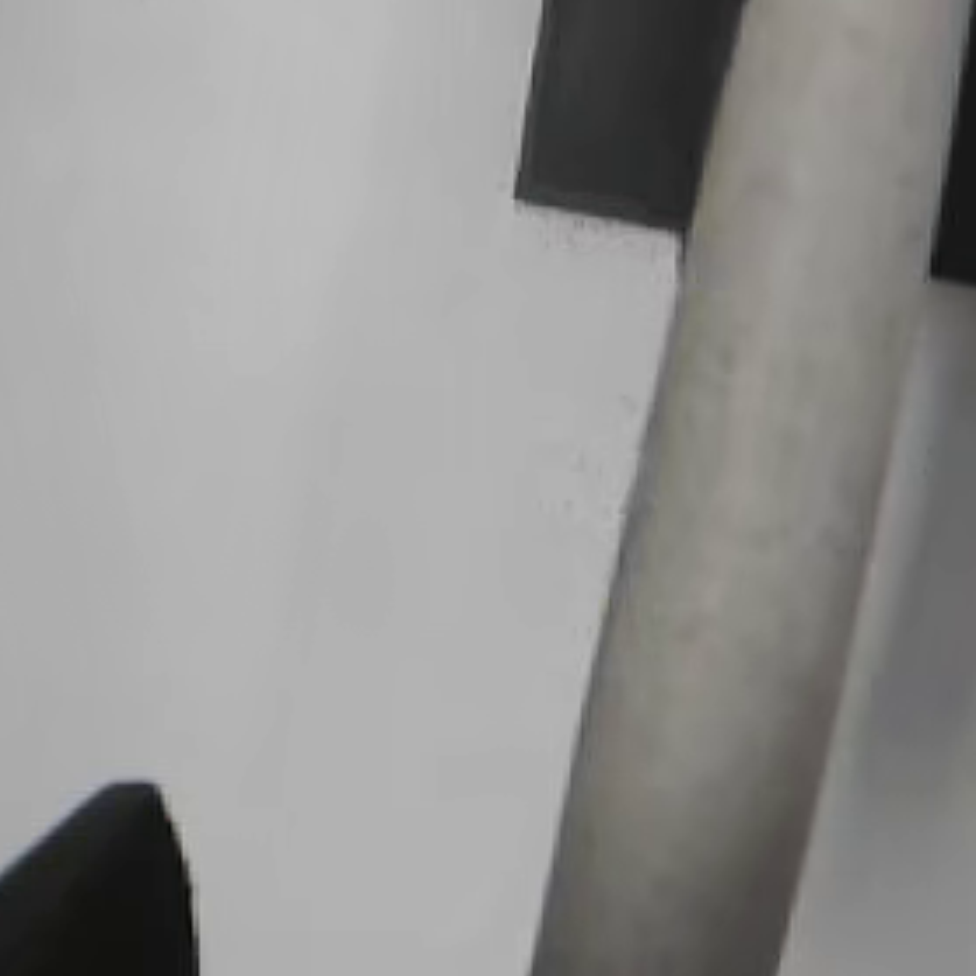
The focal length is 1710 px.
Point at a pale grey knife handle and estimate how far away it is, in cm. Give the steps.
Location: (722, 669)
Edges: (648, 445), (880, 496)
Apparent size = sqrt((880 - 648)^2 + (496 - 445)^2) = 238 px
True size ≈ 1.8 cm
Depth = focal length * true size / apparent size = 1710 * 1.8 / 238 = 12.9 cm
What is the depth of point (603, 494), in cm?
27.3
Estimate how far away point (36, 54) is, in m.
0.262
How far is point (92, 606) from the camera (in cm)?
28.1
